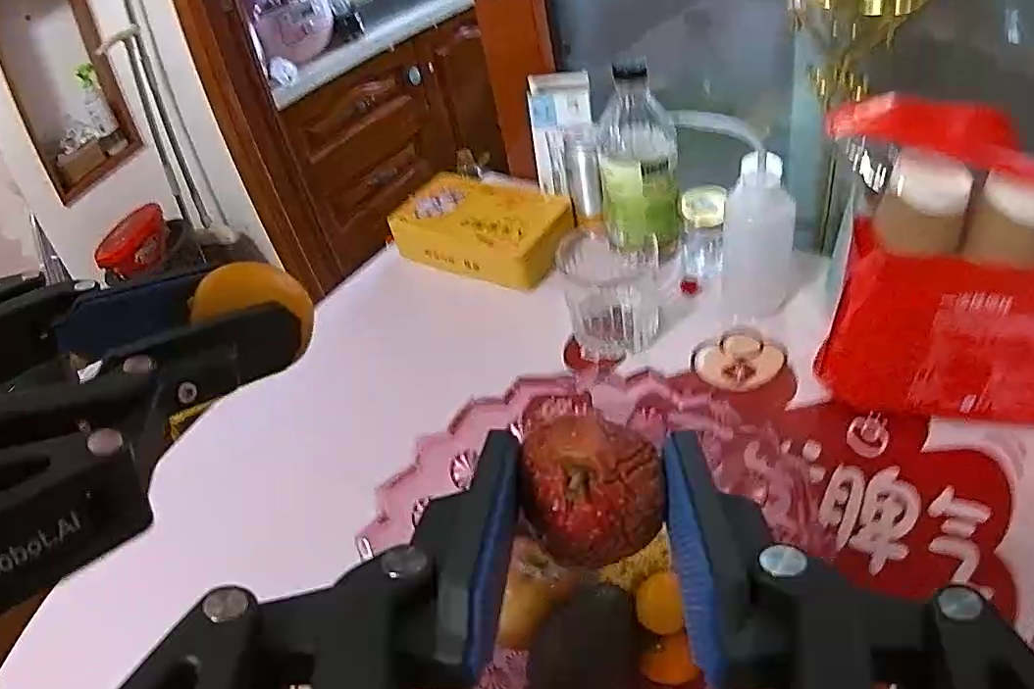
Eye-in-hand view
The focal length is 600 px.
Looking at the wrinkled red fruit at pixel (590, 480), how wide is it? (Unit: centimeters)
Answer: 2.7 cm wide.
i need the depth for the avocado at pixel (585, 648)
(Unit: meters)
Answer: About 0.265 m from the camera.
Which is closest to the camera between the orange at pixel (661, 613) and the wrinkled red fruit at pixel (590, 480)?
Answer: The wrinkled red fruit, it seems.
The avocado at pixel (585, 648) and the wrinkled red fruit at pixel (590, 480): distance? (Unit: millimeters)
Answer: 216 mm
